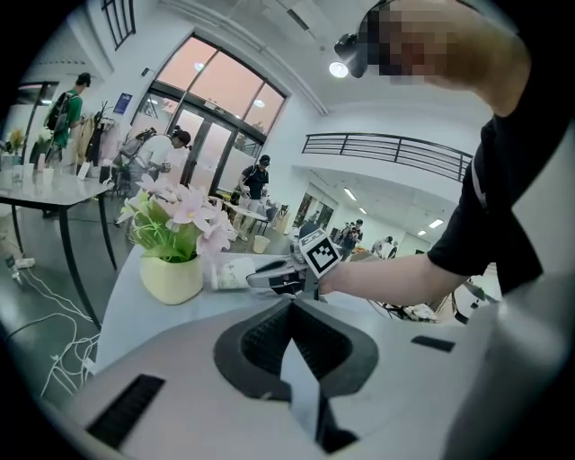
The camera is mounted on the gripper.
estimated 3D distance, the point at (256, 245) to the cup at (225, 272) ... 2.1 m.
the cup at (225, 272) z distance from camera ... 0.3 m.
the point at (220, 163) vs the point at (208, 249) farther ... The point at (220, 163).
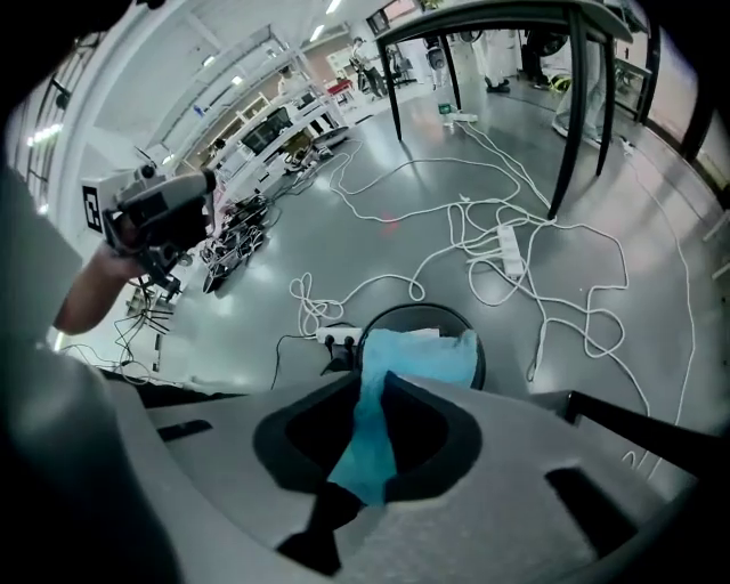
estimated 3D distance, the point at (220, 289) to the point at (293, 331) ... 1.2 m.
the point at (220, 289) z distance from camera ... 1.4 m.
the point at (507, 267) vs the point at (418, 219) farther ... The point at (418, 219).
